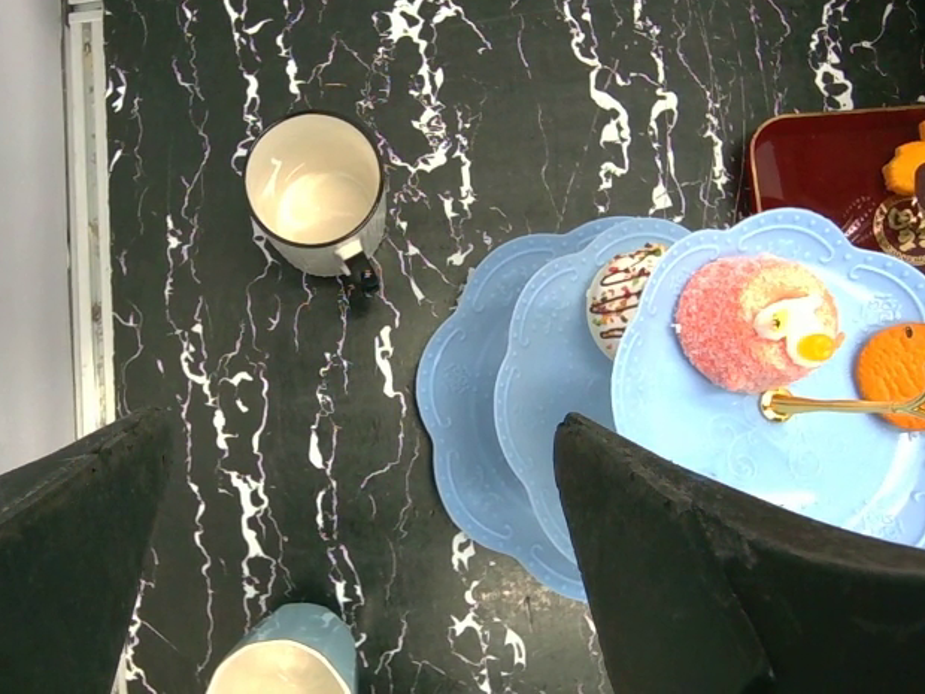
Query: If the silvery-beige cup located at <314, 194> and the orange donut located at <916, 373> traded places in a tray, with the silvery-beige cup located at <314, 194> moving to where the orange donut located at <916, 373> is, which way in the image would the silvery-beige cup located at <314, 194> move, right or left?
Result: Right
Query: Would the silvery-beige cup located at <314, 194> need a longer hook than the orange donut located at <916, 373> to pull it in to the camera?
Result: Yes
Query: Would an on-camera flash light the pink cake located at <757, 321> more strongly than the silvery-beige cup located at <314, 194>?
Result: Yes
Query: True or false: from the camera, it is false that the pink cake located at <757, 321> is right of the orange donut located at <916, 373>?
Result: True
Query: If the photo were rotated 90 degrees counterclockwise, would the pink cake located at <757, 321> appear below or above the silvery-beige cup located at <314, 194>?
Result: Above
